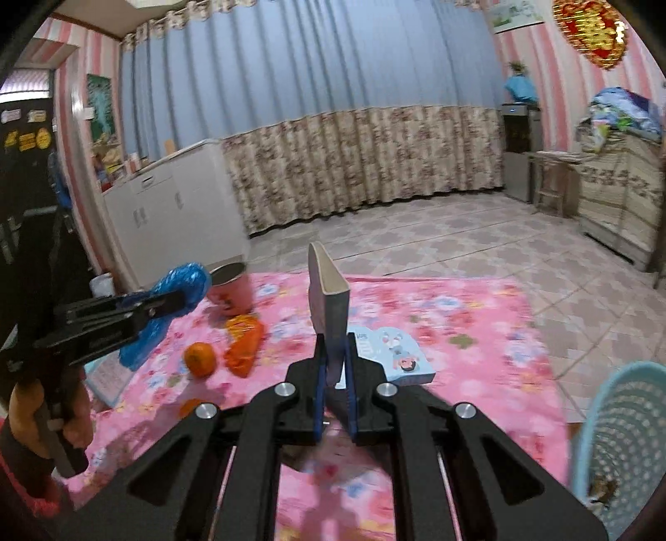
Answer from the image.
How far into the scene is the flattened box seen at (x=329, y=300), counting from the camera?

89 millimeters

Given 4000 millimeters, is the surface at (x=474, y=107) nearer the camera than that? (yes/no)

Yes

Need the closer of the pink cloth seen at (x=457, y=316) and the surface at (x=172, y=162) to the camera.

The pink cloth seen at (x=457, y=316)

